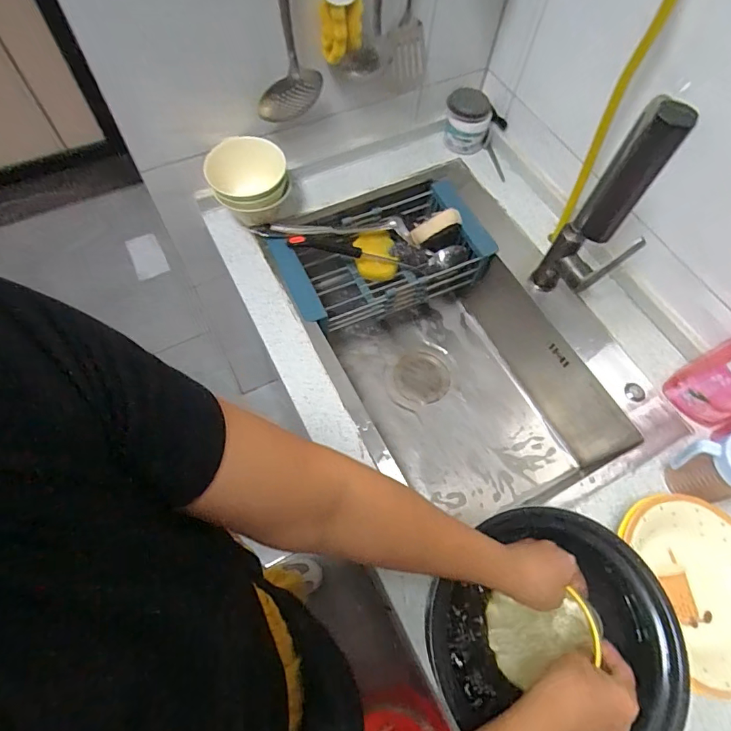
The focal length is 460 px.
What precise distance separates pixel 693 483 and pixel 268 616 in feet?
1.833

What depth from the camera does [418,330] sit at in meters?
0.967

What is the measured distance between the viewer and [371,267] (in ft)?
2.825

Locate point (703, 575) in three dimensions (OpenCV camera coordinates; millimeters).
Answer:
(417, 259, 564)

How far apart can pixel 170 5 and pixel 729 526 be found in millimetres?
985

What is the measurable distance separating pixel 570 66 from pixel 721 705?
991mm

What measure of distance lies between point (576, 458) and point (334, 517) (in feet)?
2.254

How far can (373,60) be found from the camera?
704 millimetres

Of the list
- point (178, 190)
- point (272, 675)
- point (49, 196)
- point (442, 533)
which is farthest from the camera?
point (49, 196)

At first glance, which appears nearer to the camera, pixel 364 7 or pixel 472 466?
pixel 364 7

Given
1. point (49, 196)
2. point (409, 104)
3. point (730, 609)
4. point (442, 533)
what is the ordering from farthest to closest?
1. point (49, 196)
2. point (409, 104)
3. point (730, 609)
4. point (442, 533)

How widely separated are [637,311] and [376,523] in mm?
675

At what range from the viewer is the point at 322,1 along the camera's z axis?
59.2cm

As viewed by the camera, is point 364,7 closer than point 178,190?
Yes

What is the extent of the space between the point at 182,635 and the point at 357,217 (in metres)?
0.703

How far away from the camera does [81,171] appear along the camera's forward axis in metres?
1.775

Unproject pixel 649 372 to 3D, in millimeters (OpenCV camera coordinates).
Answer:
(473, 12, 760)

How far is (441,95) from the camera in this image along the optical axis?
34.92 inches

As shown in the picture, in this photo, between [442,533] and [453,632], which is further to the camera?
[453,632]

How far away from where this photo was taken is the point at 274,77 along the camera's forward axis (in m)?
0.643

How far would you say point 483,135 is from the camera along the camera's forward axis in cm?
90.7

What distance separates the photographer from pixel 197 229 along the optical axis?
0.868 metres

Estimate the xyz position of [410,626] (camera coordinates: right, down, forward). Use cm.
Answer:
(5.5, 32.0, 55.9)
